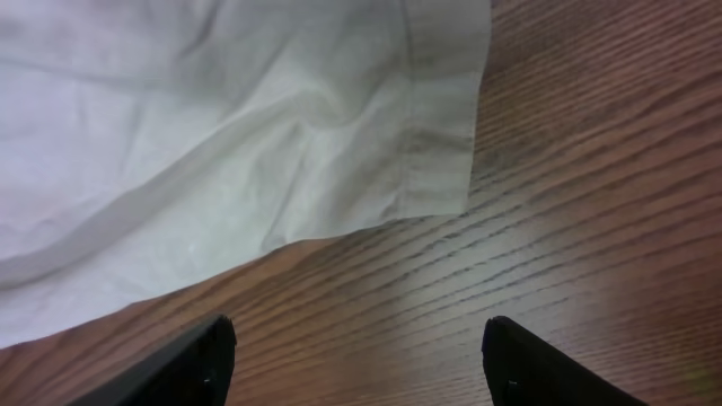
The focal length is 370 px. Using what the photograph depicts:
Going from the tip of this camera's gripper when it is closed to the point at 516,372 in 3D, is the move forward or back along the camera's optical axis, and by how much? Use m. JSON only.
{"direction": "back", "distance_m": 0.018}

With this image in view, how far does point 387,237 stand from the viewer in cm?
18.6

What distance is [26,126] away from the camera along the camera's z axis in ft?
0.634

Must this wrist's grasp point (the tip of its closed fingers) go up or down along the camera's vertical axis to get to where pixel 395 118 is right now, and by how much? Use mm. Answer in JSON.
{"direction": "up", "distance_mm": 72}

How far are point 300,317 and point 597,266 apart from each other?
0.514ft

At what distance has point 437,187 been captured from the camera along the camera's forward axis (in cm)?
17.2

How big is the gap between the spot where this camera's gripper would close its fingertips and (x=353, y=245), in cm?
9.6

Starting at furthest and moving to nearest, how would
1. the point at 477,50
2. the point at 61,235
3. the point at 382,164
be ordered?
the point at 61,235, the point at 382,164, the point at 477,50

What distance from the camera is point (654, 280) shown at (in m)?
0.171

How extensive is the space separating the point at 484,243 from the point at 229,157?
13.1 centimetres

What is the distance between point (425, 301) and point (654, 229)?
11.0 cm

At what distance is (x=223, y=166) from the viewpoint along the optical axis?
0.177 meters

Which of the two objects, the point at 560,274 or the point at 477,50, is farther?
the point at 560,274

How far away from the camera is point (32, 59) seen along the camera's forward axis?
17.9cm

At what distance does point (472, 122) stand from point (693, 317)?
5.71 inches

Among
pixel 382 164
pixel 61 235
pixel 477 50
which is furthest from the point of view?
pixel 61 235

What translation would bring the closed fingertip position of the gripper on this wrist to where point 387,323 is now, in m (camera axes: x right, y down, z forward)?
(0.017, 0.033, 0.109)

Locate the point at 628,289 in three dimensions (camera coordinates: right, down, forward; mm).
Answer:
(131, 42, 175)

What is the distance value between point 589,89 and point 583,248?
7.3cm

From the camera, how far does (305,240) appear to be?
194mm

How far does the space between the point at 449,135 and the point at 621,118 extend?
6.9 cm

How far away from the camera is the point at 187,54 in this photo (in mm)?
167

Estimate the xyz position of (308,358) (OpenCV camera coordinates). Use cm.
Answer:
(-3.0, 9.5, 22.2)

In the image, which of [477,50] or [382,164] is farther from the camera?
[382,164]

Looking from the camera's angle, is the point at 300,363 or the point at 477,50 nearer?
the point at 477,50

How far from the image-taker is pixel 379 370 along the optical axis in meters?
0.217

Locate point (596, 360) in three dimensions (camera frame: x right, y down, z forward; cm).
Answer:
(12.6, 8.4, 19.2)
